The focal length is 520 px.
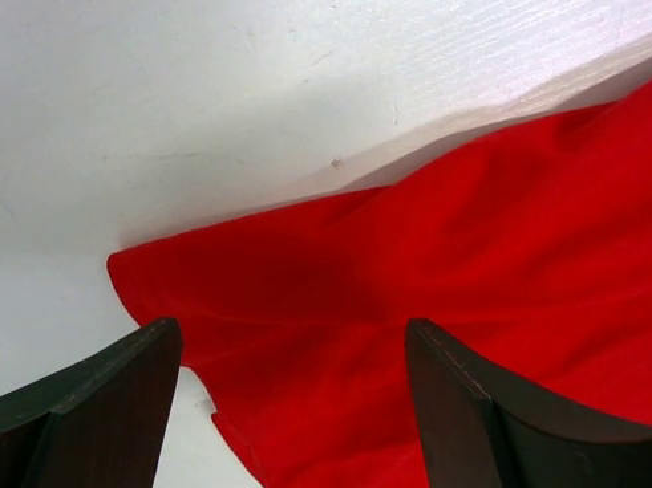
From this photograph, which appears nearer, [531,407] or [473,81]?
[531,407]

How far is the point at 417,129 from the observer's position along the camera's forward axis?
158mm

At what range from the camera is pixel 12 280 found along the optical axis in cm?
17.3

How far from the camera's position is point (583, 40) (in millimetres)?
148

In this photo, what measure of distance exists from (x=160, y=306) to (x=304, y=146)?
0.237ft

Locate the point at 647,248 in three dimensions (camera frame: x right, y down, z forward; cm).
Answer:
(10.9, 0.2, 17.7)

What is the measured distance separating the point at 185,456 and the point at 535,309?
16.2 cm

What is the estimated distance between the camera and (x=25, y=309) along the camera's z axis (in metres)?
0.179

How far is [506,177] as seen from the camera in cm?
16.1

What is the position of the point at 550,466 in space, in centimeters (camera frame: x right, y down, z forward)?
(2.6, 2.6, 6.0)

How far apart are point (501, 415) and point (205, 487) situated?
0.672ft

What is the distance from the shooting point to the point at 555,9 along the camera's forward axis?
14.4 cm

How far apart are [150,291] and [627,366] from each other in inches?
7.41

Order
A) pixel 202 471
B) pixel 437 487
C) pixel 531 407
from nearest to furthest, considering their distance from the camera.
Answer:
pixel 531 407
pixel 437 487
pixel 202 471

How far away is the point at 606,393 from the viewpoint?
21.6 cm

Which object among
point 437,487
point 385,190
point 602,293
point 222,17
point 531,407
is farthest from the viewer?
point 602,293

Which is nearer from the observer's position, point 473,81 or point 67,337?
point 473,81

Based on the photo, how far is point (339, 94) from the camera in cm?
15.0

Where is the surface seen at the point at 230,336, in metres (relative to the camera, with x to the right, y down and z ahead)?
(-0.034, 0.033, 0.183)

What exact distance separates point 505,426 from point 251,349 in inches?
4.96

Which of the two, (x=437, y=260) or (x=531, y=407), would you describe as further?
(x=437, y=260)

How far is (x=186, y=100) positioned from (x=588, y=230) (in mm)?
135

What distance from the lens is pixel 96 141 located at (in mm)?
151
